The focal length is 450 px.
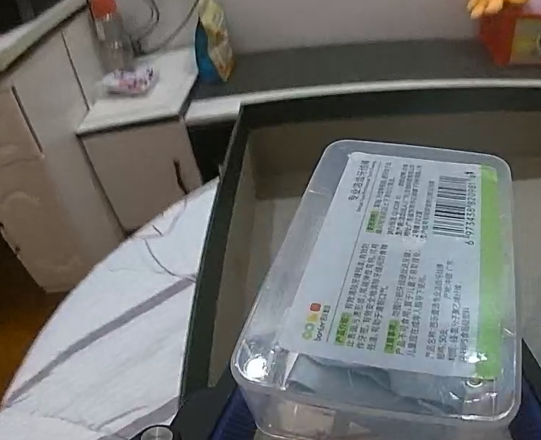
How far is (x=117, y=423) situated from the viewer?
0.614 feet

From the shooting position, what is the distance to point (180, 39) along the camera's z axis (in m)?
1.250

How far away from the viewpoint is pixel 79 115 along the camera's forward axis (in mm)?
1072

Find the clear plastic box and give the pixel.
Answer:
(388,292)

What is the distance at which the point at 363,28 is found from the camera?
3.920 ft

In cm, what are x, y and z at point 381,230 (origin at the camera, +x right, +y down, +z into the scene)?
(2.6, 0.2, 10.4)

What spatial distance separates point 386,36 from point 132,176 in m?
0.805

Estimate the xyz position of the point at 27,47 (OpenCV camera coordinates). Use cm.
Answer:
(-56.5, -37.2, 84.6)

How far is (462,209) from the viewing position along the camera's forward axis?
0.341ft

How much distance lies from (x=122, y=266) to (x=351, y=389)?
8.34 inches

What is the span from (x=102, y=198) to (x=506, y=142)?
3.647ft

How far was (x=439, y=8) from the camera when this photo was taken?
1119 mm

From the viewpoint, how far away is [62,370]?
21.4 cm

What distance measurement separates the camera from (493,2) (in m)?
0.923

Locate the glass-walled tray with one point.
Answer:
(221, 219)

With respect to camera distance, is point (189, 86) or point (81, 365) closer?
point (81, 365)

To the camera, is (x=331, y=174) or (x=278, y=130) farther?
(x=278, y=130)

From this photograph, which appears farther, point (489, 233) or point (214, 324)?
point (214, 324)

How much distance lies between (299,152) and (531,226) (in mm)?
145
